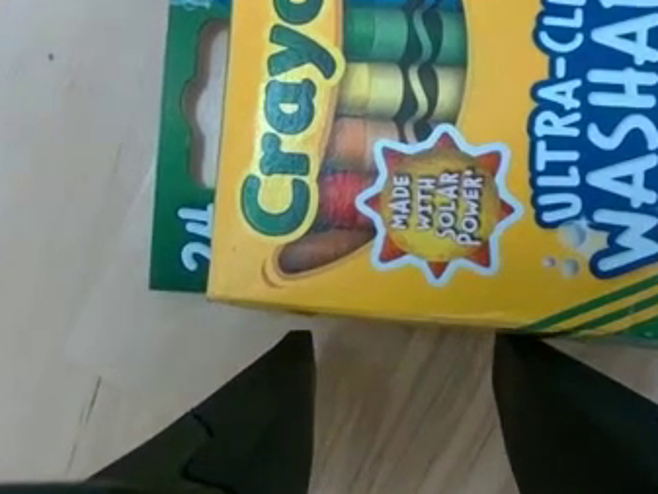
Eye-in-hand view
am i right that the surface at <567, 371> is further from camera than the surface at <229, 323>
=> no
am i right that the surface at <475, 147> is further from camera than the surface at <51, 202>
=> no
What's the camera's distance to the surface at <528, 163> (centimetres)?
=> approx. 8.2 cm
